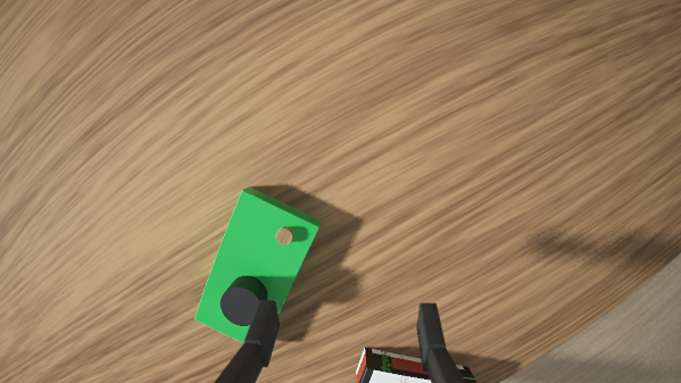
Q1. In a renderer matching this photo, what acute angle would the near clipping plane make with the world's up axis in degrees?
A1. 83 degrees

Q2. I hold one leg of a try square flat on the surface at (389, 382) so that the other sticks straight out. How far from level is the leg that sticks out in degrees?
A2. 90 degrees

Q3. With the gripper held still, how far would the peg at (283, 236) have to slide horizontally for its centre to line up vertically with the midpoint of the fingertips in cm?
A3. 4.5 cm

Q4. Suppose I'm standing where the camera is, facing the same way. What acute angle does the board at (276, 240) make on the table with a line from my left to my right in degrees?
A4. 64 degrees

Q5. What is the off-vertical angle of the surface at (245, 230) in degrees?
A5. 90 degrees

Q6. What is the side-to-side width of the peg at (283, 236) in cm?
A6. 1.1 cm

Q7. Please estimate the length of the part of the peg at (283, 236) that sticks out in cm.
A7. 0.6 cm

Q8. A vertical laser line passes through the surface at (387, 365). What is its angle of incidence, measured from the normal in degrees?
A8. 89 degrees

